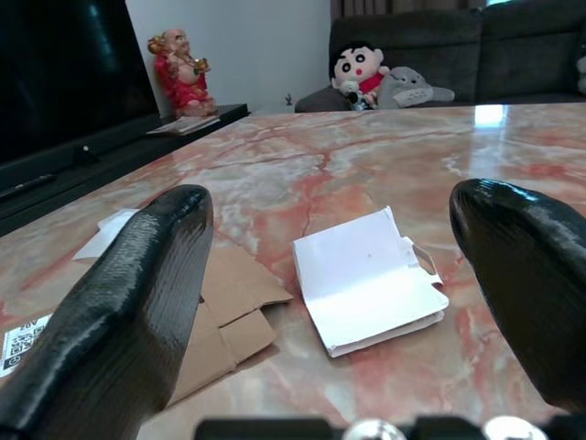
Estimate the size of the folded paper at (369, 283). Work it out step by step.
Actual size: about 9.2 cm
Endpoints: (347, 222), (390, 339)
Size in the image = sqrt((390 - 347)^2 + (339 - 222)^2) = 125 px
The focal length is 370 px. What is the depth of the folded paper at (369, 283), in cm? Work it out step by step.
Distance = focal length * actual size / size in the image = 370 * 9.2 / 125 = 27.2 cm
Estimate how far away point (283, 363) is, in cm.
23.5
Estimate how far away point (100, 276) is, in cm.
6.1
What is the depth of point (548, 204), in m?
0.073
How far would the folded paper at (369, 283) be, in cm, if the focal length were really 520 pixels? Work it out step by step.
Distance = focal length * actual size / size in the image = 520 * 9.2 / 125 = 38.3 cm
